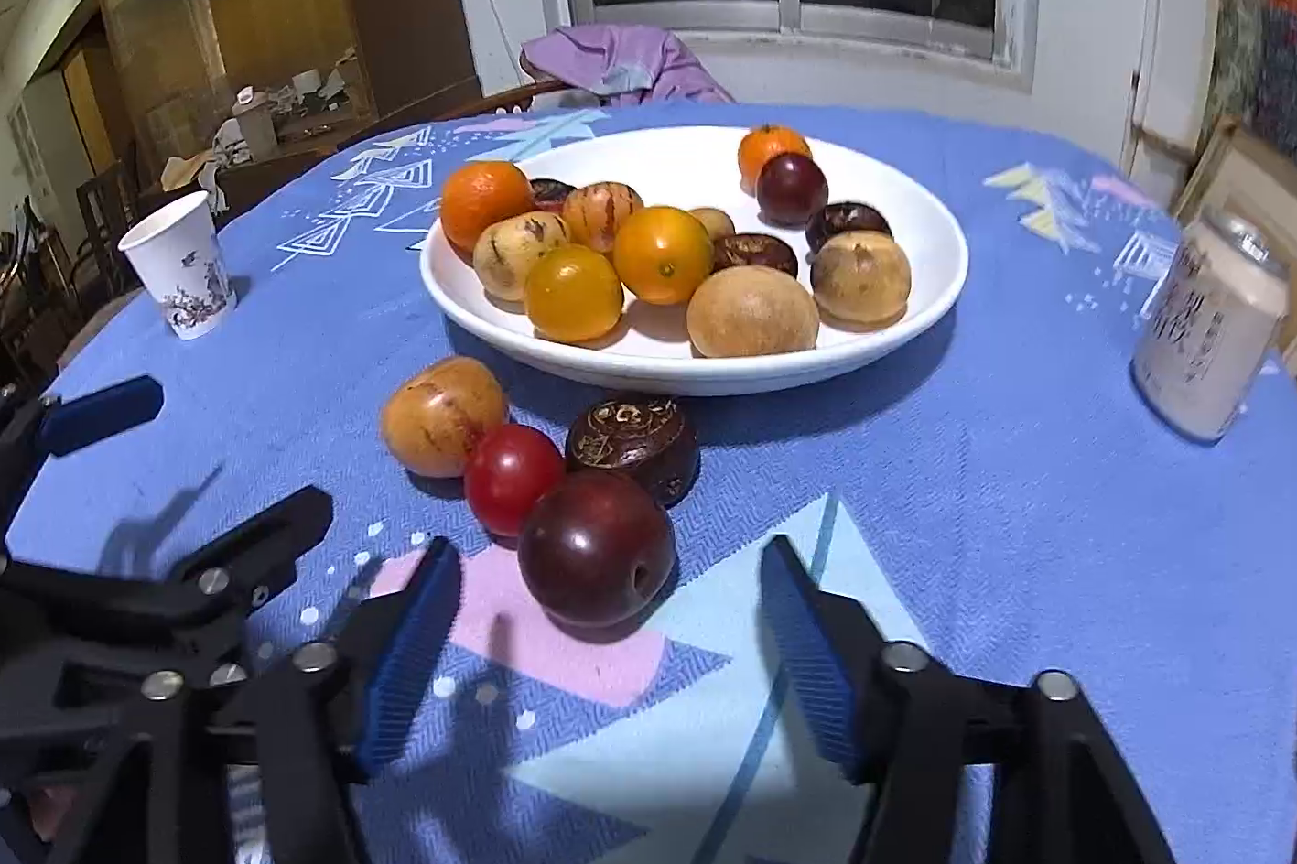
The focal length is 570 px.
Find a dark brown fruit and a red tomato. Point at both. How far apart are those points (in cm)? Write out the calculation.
Dark brown fruit: at (597, 547), depth ≈ 12.8 cm
Red tomato: at (515, 465), depth ≈ 15.7 cm
Offset in the image plane ≈ 2.9 cm
Depth offset = 15.7 - 12.8 = 2.9 cm
Distance = sqrt(offset in the image plane^2 + depth offset^2) = sqrt(2.9^2 + 2.9^2) = 4.1 cm
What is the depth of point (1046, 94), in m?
0.853
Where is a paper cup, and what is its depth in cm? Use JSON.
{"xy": [175, 254], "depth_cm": 26.6}
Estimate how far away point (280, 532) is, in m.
0.121
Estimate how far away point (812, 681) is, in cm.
7.7
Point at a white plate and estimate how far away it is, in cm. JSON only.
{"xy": [683, 167], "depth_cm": 33.9}
